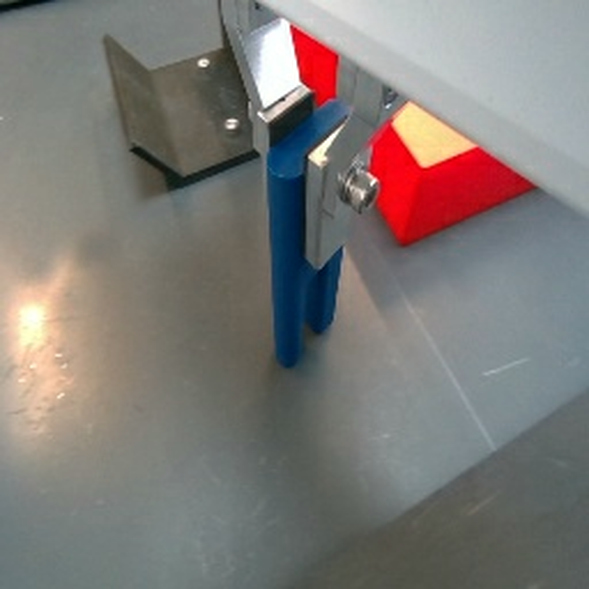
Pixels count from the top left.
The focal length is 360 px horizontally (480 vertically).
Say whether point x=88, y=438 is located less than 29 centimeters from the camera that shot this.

Yes.

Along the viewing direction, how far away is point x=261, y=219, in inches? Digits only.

9.6

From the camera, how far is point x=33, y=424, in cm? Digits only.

18.3

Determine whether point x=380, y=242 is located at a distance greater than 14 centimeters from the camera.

Yes.

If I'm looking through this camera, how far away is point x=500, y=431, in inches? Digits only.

7.0

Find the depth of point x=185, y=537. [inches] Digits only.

6.3

